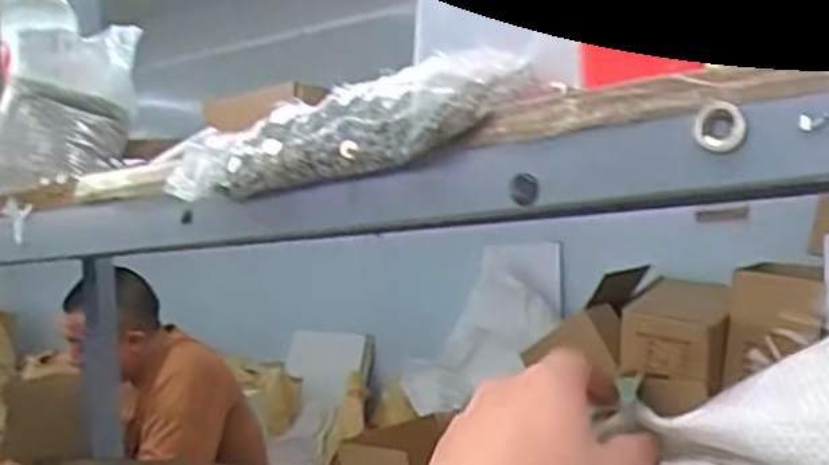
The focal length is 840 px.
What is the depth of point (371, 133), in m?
0.394
